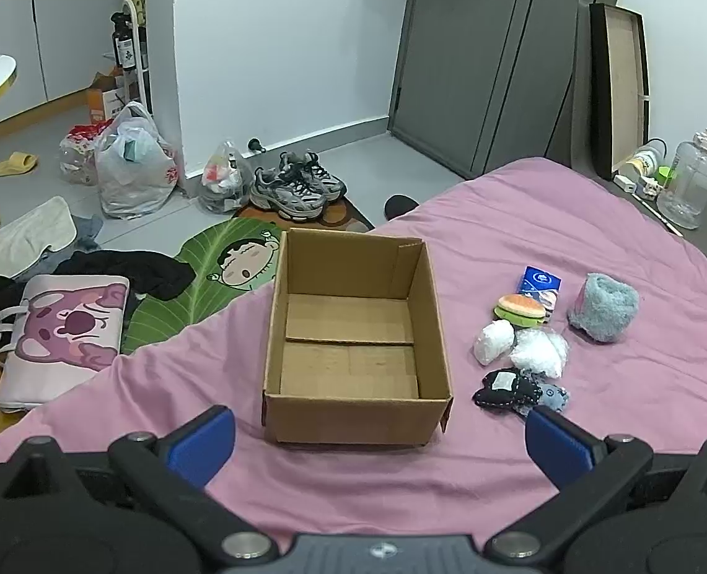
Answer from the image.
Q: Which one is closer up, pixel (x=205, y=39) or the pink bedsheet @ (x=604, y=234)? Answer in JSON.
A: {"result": "pink bedsheet @ (x=604, y=234)"}
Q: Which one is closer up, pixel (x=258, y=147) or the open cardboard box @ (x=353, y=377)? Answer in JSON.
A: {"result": "open cardboard box @ (x=353, y=377)"}
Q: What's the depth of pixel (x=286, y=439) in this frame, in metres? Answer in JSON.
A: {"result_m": 0.388}
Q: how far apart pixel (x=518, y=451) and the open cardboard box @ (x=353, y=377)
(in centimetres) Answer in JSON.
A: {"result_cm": 18.0}
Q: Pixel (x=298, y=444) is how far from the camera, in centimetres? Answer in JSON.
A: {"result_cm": 39.8}
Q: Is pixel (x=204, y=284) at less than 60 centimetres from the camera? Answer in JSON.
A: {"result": false}
